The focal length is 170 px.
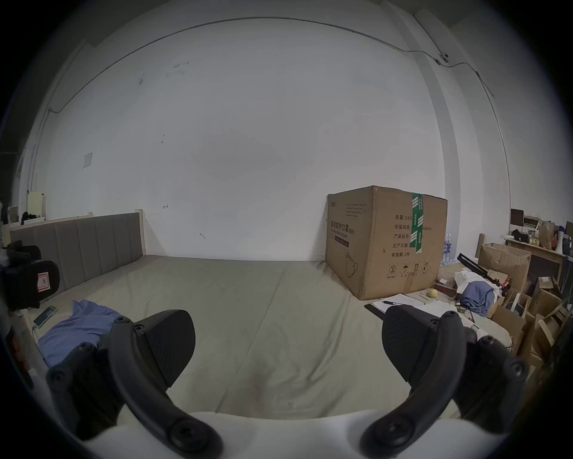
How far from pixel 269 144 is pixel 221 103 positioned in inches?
21.98

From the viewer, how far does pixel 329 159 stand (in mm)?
1172

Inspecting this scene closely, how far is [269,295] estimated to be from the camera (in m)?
0.70

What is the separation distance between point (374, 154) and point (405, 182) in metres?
0.39

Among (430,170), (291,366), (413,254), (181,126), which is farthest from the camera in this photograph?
(430,170)

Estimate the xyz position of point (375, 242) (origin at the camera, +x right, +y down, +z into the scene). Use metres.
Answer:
(0.364, 0.053, 0.633)

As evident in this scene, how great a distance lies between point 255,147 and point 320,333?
1.18 meters

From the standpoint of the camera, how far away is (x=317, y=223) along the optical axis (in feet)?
4.04

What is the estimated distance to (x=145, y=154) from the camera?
3.379 feet

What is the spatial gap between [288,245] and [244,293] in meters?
0.59

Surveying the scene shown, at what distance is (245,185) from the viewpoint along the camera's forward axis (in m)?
1.16

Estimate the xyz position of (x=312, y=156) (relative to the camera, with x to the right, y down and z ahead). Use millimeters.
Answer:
(193, -537, 1162)

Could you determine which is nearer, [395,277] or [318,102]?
[395,277]

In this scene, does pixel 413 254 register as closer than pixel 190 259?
Yes

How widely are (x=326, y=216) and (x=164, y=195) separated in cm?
127.2

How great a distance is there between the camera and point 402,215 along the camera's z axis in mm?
623

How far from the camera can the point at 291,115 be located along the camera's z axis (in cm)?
110.4

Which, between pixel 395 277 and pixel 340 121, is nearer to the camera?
pixel 395 277

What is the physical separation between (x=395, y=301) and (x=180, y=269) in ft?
3.87

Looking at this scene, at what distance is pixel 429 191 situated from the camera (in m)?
1.25

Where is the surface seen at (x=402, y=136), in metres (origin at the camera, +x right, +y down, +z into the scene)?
(1.065, -0.851, 1.162)

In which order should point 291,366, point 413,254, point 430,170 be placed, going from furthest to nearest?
point 430,170 > point 413,254 > point 291,366

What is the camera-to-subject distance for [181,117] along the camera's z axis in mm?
1025
